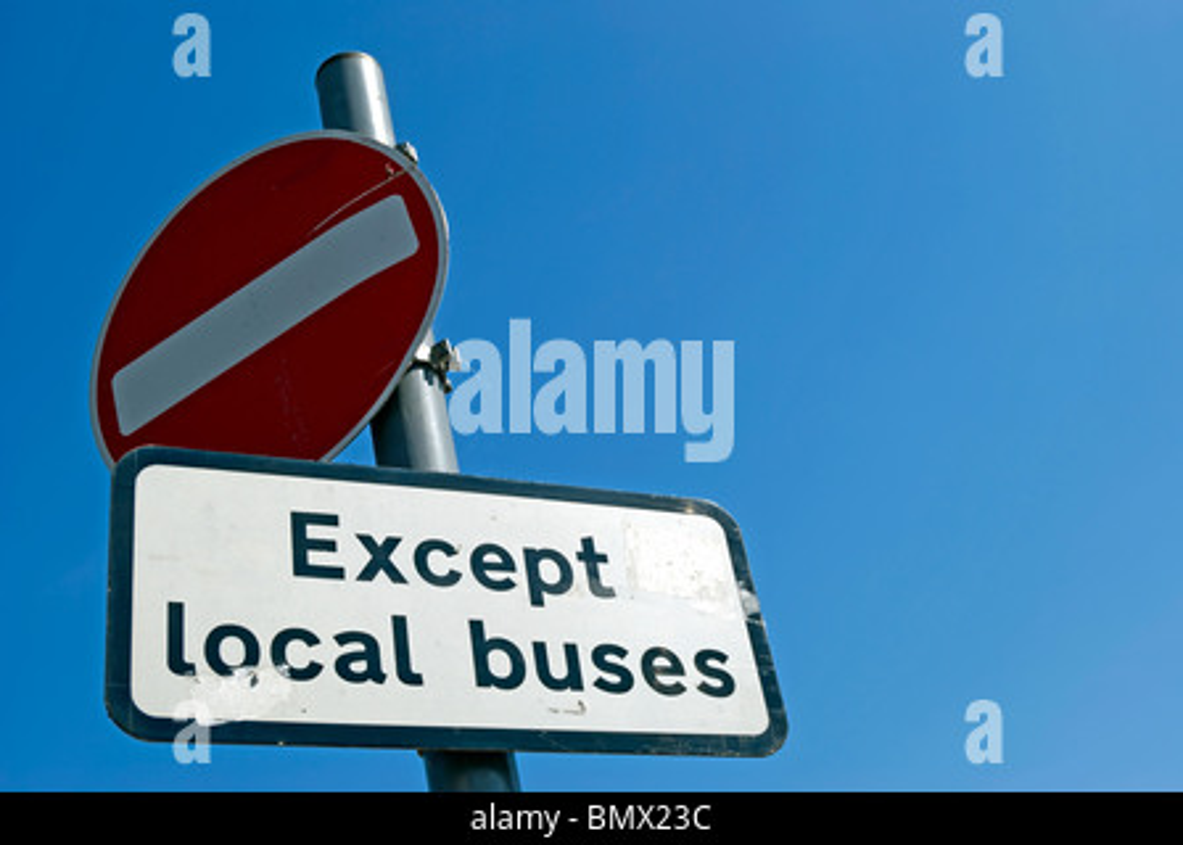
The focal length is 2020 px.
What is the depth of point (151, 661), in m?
2.047
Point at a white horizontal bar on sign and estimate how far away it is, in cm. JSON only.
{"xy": [262, 310], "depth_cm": 255.7}
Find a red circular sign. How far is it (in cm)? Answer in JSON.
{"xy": [273, 304], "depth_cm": 256.1}
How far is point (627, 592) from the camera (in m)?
2.293
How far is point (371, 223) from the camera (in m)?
2.646
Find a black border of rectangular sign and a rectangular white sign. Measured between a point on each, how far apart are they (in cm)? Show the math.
Black border of rectangular sign: pixel (407, 732), depth ≈ 210.0 cm
Rectangular white sign: pixel (426, 613), depth ≈ 219.0 cm
Gap across the image ≈ 11.6 cm
Depth gap = 219.0 − 210.0 = 9.0 cm
Total distance = √(gap across the image² + depth gap²) = √(11.6² + 9.0²) = 14.7 cm
